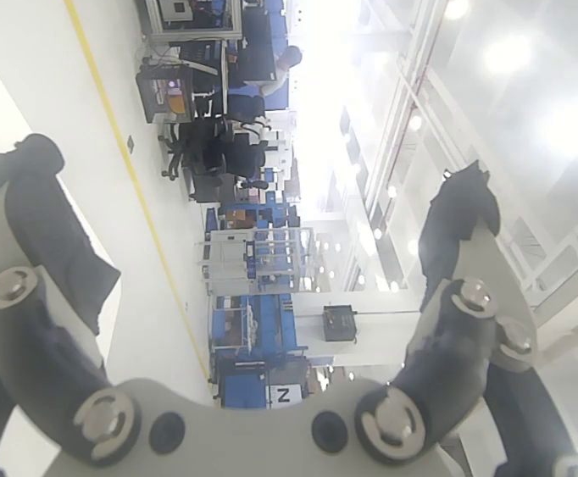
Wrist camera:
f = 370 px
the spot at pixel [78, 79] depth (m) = 1.88
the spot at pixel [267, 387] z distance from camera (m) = 6.23
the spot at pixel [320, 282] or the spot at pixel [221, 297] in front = spot at pixel [221, 297]
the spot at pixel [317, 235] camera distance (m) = 6.92
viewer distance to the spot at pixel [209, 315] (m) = 6.17
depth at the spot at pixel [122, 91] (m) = 2.48
